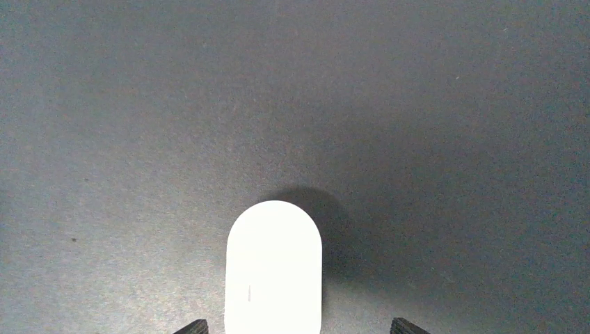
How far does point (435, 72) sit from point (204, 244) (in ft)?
0.448

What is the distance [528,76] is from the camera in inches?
5.38

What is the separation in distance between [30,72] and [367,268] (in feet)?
0.679

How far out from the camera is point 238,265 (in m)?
0.123

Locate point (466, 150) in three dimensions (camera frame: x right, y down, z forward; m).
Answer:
(0.079, -0.008, 0.136)

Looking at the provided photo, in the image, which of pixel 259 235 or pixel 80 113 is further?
pixel 80 113

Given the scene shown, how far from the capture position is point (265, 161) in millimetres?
146

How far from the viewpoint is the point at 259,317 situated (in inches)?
4.70

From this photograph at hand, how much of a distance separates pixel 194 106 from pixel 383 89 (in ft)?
0.307

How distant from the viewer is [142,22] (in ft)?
0.531

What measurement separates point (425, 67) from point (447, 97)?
17 millimetres

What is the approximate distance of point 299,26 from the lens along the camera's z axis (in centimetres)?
15.1

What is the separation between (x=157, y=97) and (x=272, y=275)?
107 mm

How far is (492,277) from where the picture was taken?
129 mm

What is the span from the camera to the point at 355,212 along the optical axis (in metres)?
0.138

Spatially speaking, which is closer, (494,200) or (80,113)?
(494,200)

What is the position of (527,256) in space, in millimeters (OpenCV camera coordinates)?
(102, 38, 128)

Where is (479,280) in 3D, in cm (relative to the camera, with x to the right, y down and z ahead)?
(8.1, 4.9, 12.9)

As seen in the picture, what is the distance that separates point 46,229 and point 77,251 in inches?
0.85

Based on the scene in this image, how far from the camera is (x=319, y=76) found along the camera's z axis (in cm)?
14.7
